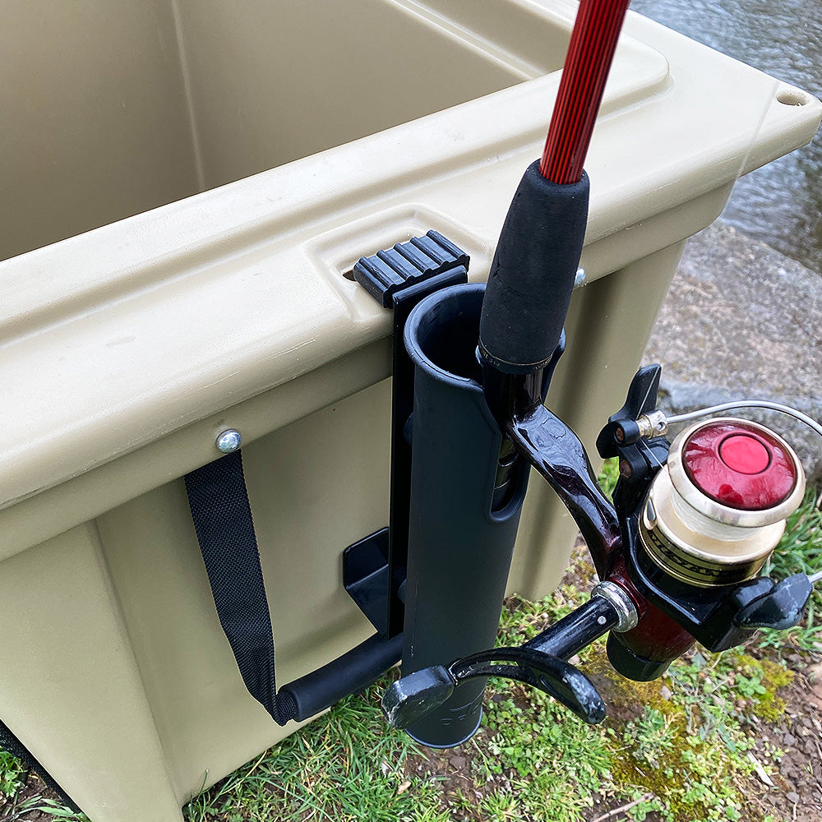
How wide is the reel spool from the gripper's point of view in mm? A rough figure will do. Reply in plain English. Around 53 mm across.
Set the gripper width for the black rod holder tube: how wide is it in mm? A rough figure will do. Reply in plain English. Roughly 52 mm.
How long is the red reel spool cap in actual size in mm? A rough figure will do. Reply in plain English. It comes to about 46 mm.
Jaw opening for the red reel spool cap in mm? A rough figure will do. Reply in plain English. Close to 33 mm.
